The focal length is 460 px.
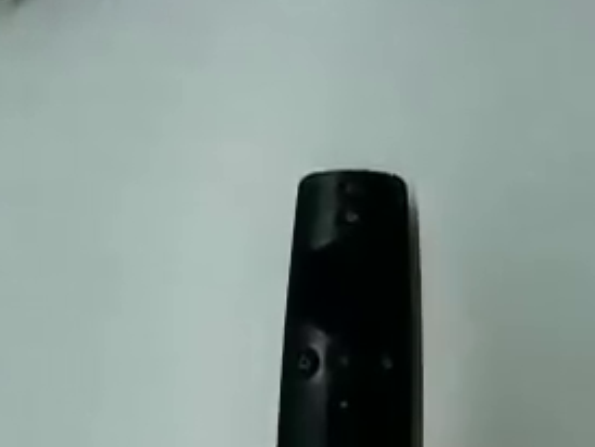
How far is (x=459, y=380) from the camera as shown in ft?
0.42

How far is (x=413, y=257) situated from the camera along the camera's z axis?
15.3 cm

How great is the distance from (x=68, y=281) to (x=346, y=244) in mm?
117

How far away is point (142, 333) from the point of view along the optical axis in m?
0.15

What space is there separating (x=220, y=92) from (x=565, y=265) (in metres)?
0.17

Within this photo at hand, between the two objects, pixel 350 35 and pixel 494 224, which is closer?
pixel 494 224

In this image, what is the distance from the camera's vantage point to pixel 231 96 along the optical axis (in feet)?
0.69

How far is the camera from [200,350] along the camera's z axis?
14.8cm

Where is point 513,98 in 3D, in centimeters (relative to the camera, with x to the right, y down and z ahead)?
(9.5, -6.1, 18.8)

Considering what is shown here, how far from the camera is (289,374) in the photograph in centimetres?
12.1

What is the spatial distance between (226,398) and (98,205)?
106mm

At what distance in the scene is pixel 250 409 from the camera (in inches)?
5.31

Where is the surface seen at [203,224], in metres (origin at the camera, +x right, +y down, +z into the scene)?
(-0.036, 0.000, 0.174)

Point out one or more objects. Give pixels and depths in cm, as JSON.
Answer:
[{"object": "white round table", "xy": [64, 309], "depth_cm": 16.7}, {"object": "long black remote control", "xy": [350, 396], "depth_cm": 11.2}]

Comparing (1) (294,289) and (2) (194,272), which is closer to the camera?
(1) (294,289)

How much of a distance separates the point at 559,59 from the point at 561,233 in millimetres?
111

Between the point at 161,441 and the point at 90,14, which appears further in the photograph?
the point at 90,14

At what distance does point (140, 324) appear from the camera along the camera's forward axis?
157 mm
